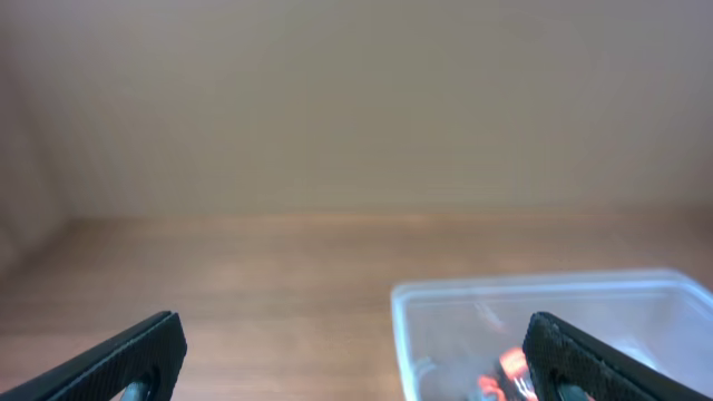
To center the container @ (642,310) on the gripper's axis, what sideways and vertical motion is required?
Right: 30.6 cm; down: 20.2 cm.

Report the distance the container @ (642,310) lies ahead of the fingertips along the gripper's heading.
22.4 cm.

